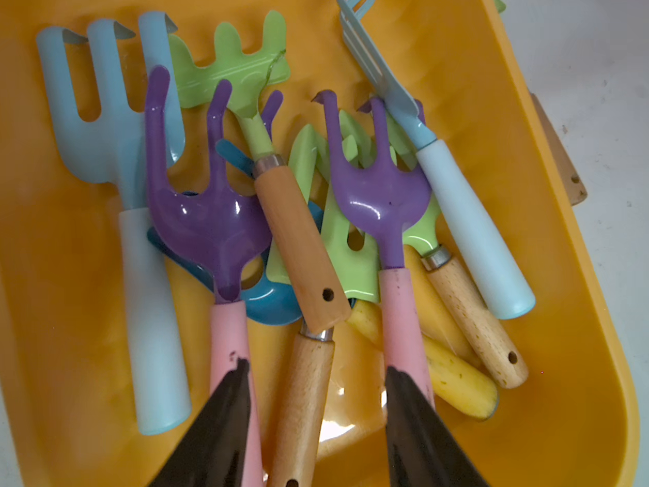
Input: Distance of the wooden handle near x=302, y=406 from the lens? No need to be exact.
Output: ~18 cm
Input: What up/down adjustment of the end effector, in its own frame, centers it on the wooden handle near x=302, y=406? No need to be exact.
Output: down by 9 cm
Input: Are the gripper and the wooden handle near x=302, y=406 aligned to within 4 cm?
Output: no
